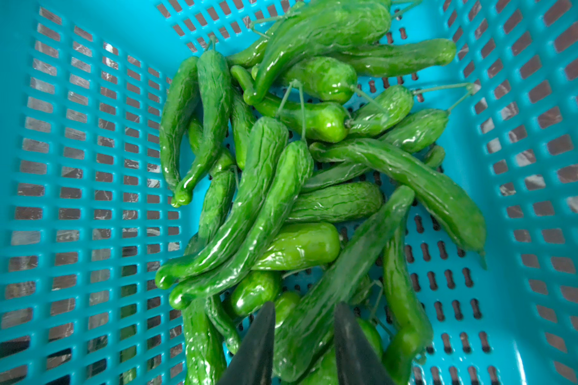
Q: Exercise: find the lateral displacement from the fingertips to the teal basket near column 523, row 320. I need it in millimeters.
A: 111 mm to the right
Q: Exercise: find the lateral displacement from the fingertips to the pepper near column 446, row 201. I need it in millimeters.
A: 72 mm to the right
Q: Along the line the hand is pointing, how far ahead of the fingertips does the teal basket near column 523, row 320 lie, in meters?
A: Roughly 0.008 m
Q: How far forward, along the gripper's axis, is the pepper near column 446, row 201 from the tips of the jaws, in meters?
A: Roughly 0.033 m
